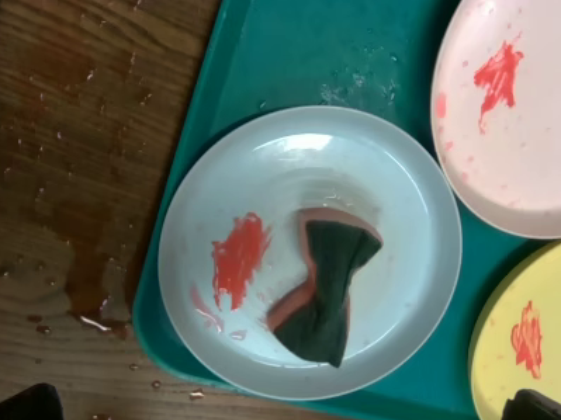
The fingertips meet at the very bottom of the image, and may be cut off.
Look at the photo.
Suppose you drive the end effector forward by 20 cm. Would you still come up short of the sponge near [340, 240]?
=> no
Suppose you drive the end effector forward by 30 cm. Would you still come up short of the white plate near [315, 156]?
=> no
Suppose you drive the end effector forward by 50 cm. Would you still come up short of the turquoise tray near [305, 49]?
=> no
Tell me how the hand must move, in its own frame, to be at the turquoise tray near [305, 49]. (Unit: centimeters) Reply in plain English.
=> The hand-frame displacement from the fingertips to the turquoise tray near [305, 49] is 1.3 cm right, 6.0 cm up and 21.2 cm forward.
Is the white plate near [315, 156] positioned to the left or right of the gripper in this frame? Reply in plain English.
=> Relative to the end effector, the white plate near [315, 156] falls on the right.
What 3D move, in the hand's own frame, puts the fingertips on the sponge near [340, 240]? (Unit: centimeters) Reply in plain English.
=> The hand-frame displacement from the fingertips to the sponge near [340, 240] is 3.3 cm right, 4.0 cm down and 16.8 cm forward.
